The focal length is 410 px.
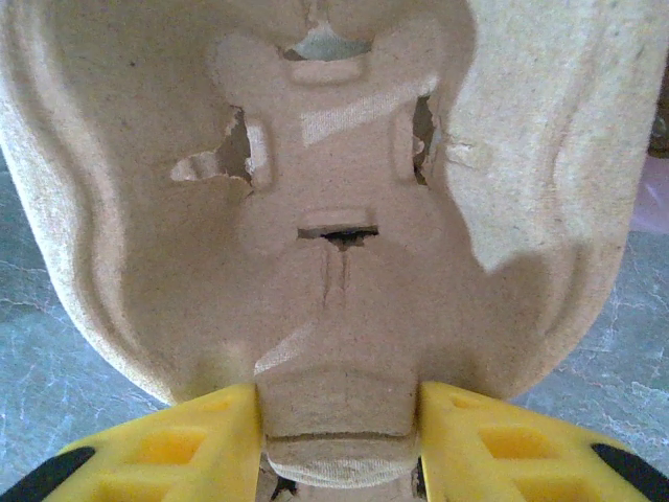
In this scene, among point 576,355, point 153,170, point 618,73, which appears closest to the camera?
point 618,73

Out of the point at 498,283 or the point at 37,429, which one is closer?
the point at 498,283

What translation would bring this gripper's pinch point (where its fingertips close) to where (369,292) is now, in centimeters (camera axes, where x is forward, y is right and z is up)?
(0.3, 0.7, 2.5)

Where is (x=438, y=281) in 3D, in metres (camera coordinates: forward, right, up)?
(0.097, 0.024, -0.008)

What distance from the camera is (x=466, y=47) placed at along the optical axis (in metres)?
0.08

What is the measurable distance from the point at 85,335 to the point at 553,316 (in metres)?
0.09

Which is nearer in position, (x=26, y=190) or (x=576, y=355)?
(x=26, y=190)

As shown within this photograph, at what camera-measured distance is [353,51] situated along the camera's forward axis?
0.10m

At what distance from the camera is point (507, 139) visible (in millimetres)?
75

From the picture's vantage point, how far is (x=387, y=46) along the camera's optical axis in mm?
97

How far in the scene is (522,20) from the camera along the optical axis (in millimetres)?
68

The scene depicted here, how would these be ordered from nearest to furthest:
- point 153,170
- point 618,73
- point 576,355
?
point 618,73
point 153,170
point 576,355

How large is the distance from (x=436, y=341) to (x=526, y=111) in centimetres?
4.9

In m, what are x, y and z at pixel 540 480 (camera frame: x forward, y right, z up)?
(0.058, 0.029, -0.033)

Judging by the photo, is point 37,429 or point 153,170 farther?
point 37,429

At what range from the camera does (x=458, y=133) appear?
8.7cm

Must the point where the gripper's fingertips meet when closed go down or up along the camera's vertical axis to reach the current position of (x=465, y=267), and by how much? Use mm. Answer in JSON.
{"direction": "up", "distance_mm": 31}

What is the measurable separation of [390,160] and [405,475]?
77 millimetres

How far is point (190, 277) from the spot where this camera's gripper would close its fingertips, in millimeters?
45

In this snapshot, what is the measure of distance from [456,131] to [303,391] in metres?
0.06

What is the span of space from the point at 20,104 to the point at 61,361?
18.9 cm

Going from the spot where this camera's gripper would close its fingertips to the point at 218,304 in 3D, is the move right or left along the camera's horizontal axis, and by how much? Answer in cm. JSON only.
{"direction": "left", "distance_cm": 2.8}

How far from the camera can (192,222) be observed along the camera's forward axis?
0.10 meters

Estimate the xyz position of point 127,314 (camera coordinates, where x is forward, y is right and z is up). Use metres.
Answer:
(0.082, -0.043, -0.013)

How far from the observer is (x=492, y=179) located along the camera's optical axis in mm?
80

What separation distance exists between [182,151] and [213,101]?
17 mm

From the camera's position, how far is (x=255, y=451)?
84mm
